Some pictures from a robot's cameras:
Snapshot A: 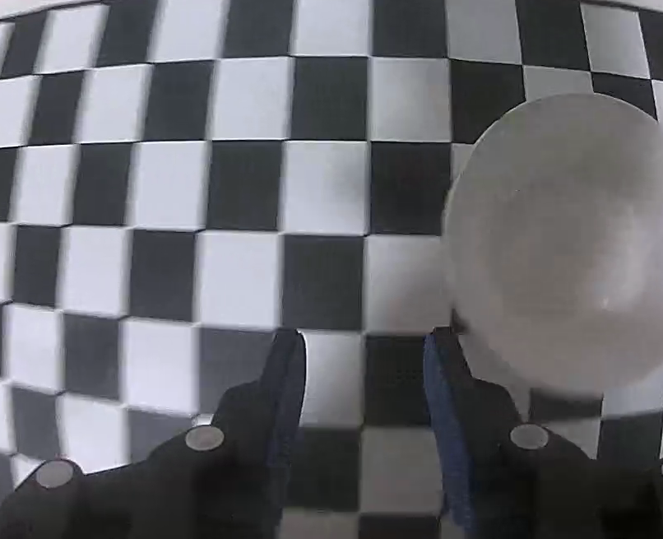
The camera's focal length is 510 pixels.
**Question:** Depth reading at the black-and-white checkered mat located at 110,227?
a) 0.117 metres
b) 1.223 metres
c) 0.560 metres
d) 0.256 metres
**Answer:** d

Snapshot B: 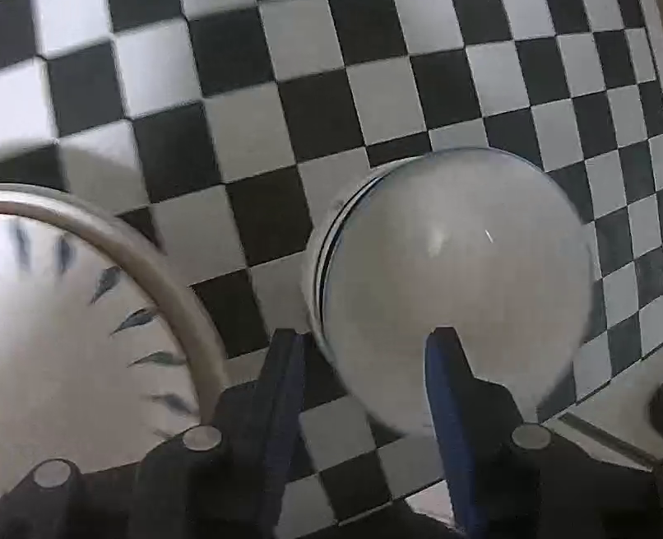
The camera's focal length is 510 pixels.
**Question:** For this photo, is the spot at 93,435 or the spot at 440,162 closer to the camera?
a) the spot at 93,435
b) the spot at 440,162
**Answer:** b

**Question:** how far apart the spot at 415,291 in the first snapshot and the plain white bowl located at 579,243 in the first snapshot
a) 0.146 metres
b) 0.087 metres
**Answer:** b

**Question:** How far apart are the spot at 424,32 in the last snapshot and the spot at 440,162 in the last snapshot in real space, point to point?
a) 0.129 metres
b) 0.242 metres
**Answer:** a

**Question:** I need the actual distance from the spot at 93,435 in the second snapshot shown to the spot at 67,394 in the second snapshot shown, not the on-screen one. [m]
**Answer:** 0.024 metres

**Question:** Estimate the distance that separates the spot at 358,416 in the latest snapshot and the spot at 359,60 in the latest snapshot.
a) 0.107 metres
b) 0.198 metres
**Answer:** b

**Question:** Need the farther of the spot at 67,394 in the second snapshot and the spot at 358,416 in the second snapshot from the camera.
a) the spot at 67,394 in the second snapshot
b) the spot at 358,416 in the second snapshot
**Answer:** b

